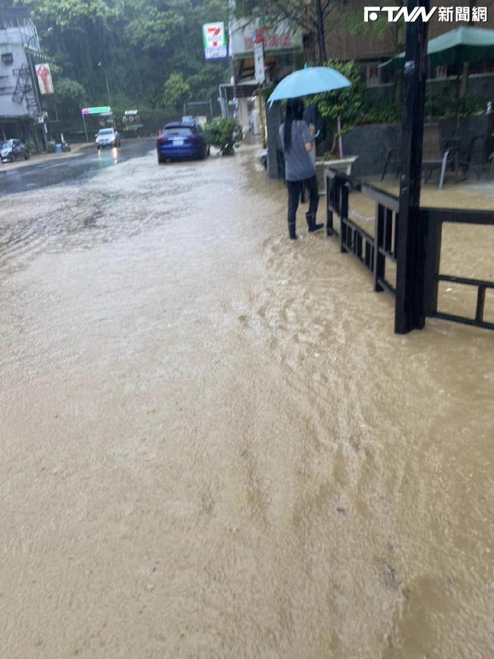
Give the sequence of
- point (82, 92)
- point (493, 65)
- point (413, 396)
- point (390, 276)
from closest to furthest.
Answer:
point (413, 396), point (390, 276), point (493, 65), point (82, 92)

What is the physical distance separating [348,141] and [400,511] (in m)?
9.71

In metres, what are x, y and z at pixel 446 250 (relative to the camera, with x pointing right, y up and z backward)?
(2.19, 0.87, -5.69)

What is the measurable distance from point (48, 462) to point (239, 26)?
49.1ft

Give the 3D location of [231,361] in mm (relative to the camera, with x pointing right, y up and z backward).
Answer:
(-112, -236, -3805)

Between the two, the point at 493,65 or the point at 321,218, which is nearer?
the point at 321,218

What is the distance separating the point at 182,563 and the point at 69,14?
2869 inches

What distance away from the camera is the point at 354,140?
35.1ft

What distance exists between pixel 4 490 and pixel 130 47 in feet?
251

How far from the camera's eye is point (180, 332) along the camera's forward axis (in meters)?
4.40

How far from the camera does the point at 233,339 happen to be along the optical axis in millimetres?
4160

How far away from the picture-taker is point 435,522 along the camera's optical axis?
88.0 inches

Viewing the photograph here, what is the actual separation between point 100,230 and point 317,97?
513 cm

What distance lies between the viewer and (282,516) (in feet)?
7.72

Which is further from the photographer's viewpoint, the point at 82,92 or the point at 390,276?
the point at 82,92

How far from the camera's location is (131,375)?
375 cm

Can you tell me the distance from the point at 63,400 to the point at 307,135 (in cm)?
450

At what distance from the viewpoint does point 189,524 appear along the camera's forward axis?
236 centimetres

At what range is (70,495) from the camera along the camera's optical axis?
2609 millimetres

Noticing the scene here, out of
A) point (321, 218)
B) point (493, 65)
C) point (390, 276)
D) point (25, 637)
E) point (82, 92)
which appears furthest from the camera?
point (82, 92)

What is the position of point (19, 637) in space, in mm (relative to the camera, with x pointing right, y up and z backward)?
(-840, -1139, -1914)

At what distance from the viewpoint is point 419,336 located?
3.85m
